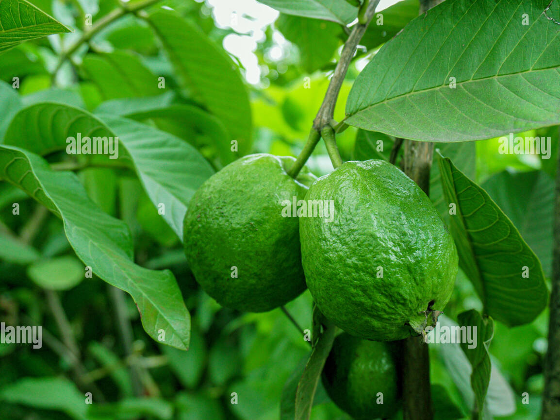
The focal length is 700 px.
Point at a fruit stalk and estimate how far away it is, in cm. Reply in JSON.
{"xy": [304, 153], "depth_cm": 33.3}
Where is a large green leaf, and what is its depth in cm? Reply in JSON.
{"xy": [136, 145], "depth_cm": 42.2}
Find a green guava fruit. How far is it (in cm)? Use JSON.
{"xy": [376, 252], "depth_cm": 29.3}
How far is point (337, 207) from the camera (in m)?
0.302
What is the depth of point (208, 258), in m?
0.338
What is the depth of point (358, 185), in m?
0.301
